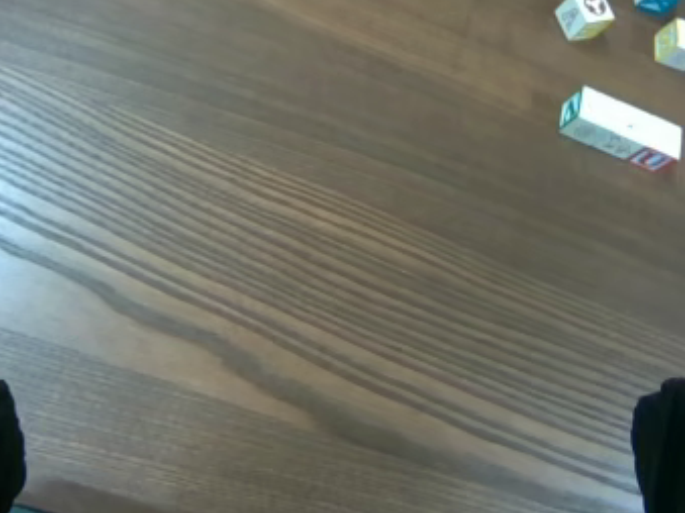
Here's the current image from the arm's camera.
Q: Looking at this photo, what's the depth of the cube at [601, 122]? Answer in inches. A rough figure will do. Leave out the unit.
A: 19
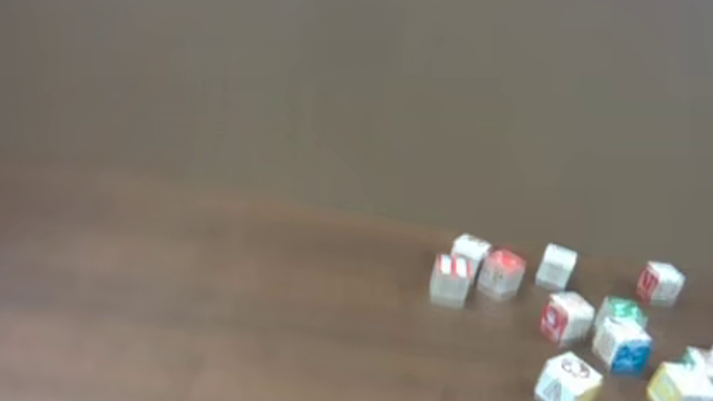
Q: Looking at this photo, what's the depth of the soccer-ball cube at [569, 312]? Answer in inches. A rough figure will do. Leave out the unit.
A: 18
